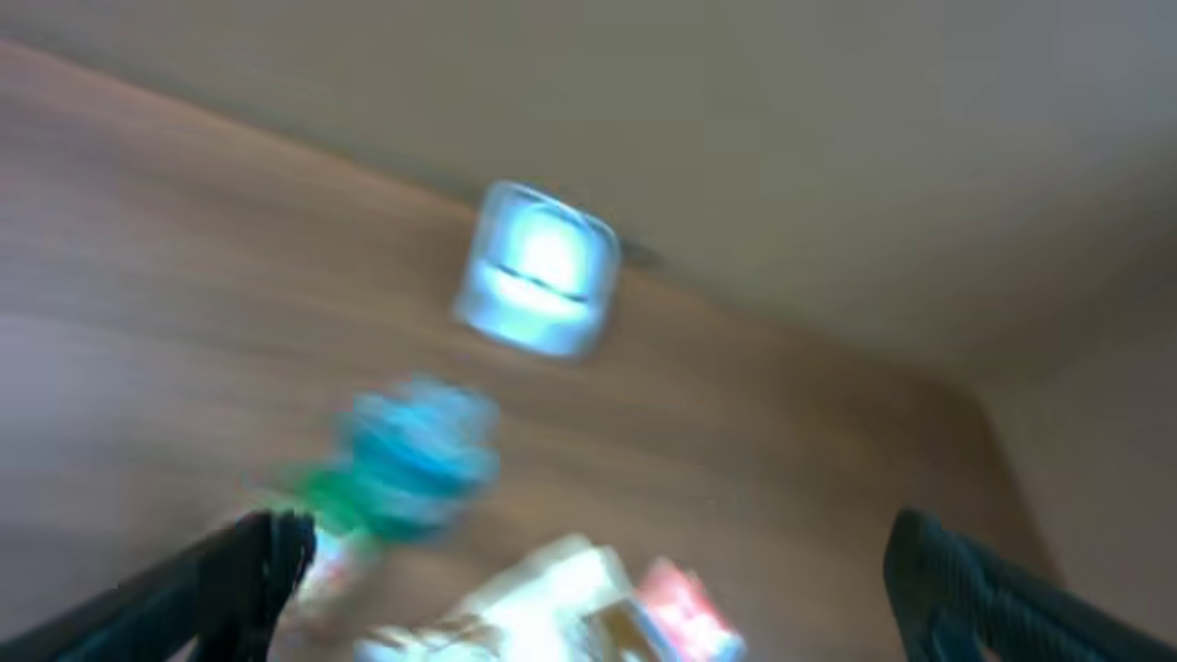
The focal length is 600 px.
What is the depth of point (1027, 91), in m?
0.54
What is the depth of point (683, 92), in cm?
54.3
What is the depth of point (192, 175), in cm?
51.1
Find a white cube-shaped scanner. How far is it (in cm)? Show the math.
Position in the image: (545, 251)
Endpoints: (521, 345), (559, 203)
Size in pixels = √((559 − 521)² + (345 − 203)²) = 147 px
Physical size ≈ 14.0 cm
Depth = focal length × physical size ÷ size in pixels = 600 × 14.0 ÷ 147 = 57.1 cm
